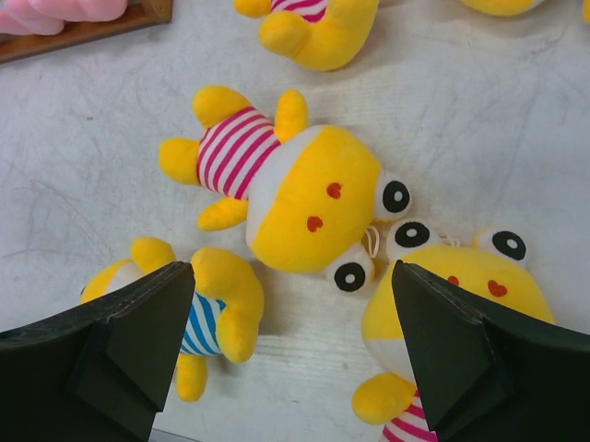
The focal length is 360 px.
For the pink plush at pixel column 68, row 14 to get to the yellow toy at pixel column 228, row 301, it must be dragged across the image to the right.
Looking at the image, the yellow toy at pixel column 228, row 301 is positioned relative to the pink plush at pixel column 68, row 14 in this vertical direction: down.
